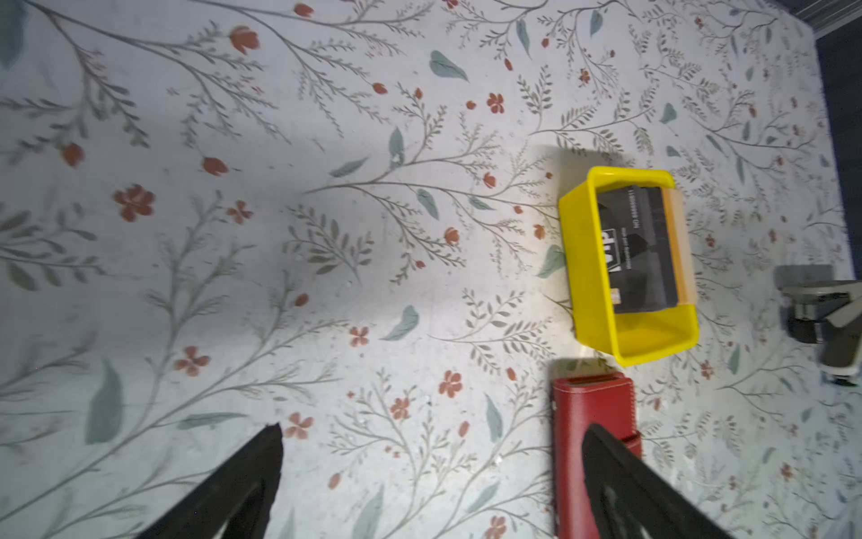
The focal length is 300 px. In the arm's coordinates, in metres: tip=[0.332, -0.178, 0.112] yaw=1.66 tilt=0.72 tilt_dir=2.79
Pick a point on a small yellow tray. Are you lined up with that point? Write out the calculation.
Small yellow tray: pixel (642, 337)
Going straight down, the gripper lands at: (375, 385)
Gap right in the picture ≈ 0.199 m
Gap up in the picture ≈ 0.024 m
Picture right, in the arm's axes = (cos(yaw), sin(yaw)) = (cos(1.66), sin(1.66)) = (-0.089, 0.996)
Picture up, in the arm's axes = (-sin(yaw), cos(yaw)) = (-0.996, -0.089)
Move = gap right · picture right + gap up · picture up = 0.199 · (-0.089, 0.996) + 0.024 · (-0.996, -0.089) = (-0.042, 0.196) m
Target = tip + move = (0.332, -0.178) + (-0.042, 0.196) = (0.290, 0.018) m
Distance to move = √((-0.042)² + 0.196²) = 0.200 m
Lined up (within 0.02 m)? 0.200 ≥ 0.02, so no
